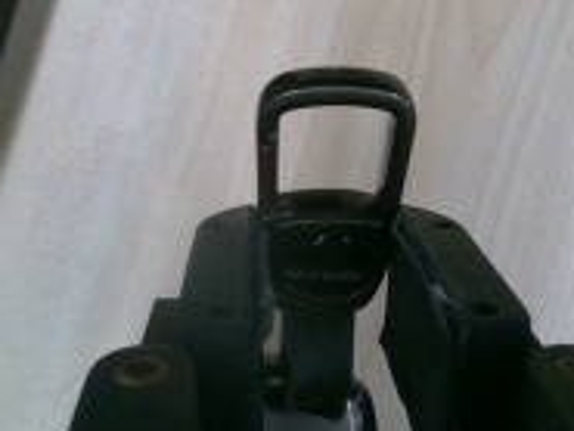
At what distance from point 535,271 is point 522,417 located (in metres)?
0.102

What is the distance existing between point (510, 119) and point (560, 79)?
0.054ft

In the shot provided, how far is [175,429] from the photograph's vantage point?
0.202 ft

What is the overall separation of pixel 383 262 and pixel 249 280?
2.8cm

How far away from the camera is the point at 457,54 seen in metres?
0.168

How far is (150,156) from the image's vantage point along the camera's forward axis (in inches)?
6.28

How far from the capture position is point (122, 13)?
0.522ft

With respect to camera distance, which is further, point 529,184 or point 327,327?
point 529,184

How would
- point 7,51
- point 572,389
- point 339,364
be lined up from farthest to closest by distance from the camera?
point 7,51, point 339,364, point 572,389

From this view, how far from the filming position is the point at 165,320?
0.274 feet

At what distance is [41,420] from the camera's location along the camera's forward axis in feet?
0.514

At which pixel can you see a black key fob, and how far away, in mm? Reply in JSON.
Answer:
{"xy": [339, 85], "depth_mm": 93}

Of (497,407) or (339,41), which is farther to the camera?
(339,41)

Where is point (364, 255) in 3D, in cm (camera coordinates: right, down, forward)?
(1.2, 0.6, 10.6)

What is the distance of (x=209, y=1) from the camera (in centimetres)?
16.1

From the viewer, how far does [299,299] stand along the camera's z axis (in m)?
0.106

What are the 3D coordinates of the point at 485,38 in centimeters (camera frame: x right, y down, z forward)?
(4.9, -4.4, 16.8)
